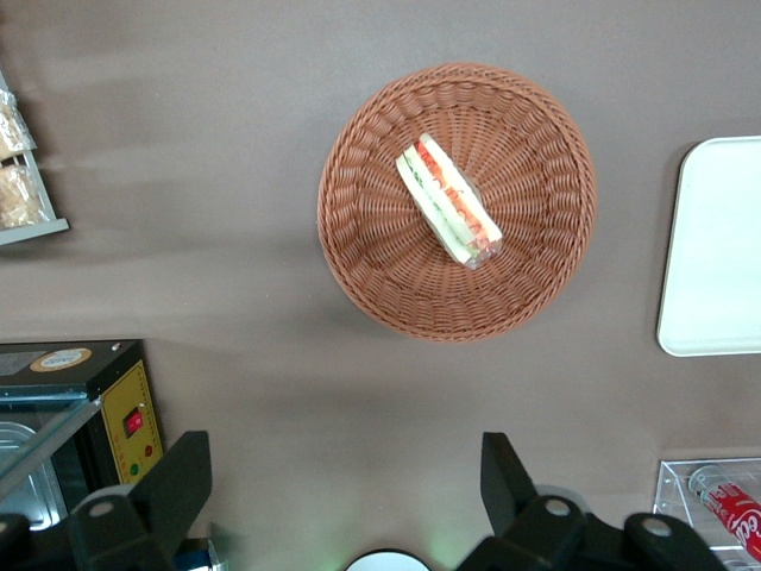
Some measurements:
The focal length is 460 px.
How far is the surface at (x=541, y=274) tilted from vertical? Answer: 35°
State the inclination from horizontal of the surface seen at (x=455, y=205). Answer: 44°
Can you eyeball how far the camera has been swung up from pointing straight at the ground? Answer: 17°
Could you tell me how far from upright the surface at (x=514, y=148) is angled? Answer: 80°
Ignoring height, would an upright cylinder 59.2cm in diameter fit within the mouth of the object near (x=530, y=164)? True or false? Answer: False
